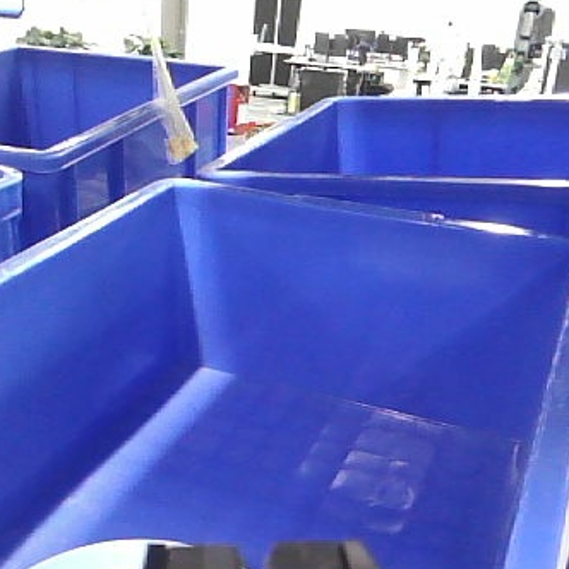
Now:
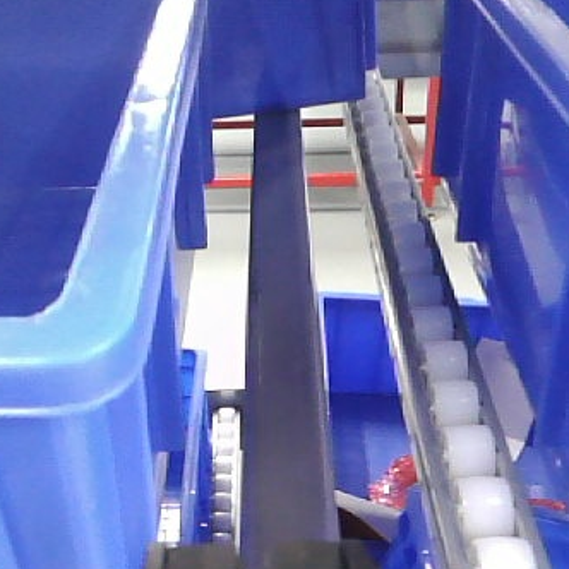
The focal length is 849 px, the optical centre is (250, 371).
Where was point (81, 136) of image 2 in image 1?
[435, 378]
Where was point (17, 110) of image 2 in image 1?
[385, 344]
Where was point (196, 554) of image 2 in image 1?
on the gripper
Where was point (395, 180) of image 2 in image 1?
out of view
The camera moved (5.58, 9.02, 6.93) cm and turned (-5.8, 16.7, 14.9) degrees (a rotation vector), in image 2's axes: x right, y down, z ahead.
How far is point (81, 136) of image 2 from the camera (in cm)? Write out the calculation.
Same point in image 1: (435, 378)
Lens distortion: small
Without the rotation = (435, 378) rotated by (5.8, -16.7, -14.9) degrees = (172, 278)
Shift in y = 278 - 136 = 142 px
Pixels from centre = 278 - 371 = -93 px
Depth = (focal length * move down - pixels from centre * move ahead) / shift = (849 * 9.02 - (-93) * 6.93) / 142 = (7657.98 - (-644.49)) / 142 = 8302.47 / 142 = 58.5 cm
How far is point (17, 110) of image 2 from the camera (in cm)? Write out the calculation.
Same point in image 1: (385, 344)
Lens distortion: small
Without the rotation = (385, 344) rotated by (5.8, -16.7, -14.9) degrees = (115, 256)
Shift in y = 256 - 110 = 146 px
Pixels from centre = 256 - 371 = -115 px
Depth = (focal length * move down - pixels from centre * move ahead) / shift = (849 * 9.02 - (-115) * 6.93) / 146 = (7657.98 - (-796.95)) / 146 = 8454.93 / 146 = 57.9 cm
